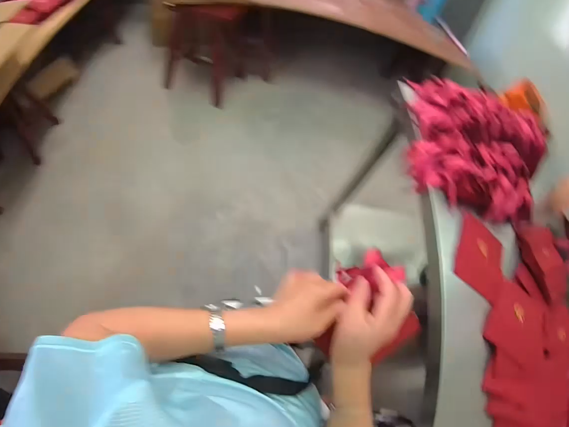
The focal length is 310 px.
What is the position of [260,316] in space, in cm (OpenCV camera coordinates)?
(-2.5, 11.6, 33.3)

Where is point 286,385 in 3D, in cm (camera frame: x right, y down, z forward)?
(1.2, 22.3, 35.3)

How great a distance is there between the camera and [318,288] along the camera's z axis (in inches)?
14.23

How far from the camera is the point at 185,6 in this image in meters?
1.348

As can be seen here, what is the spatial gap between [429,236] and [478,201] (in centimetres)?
13.6

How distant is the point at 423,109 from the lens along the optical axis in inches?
24.46

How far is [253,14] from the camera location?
144.6 centimetres

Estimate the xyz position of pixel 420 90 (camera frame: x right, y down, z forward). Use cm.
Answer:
(34.0, -28.7, 64.2)

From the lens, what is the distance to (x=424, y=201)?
570mm

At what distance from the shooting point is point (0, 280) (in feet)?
3.051

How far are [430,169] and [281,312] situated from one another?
1.386 ft

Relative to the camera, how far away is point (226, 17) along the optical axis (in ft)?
4.611

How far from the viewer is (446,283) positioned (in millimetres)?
475

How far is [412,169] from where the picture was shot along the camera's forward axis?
61.0 centimetres
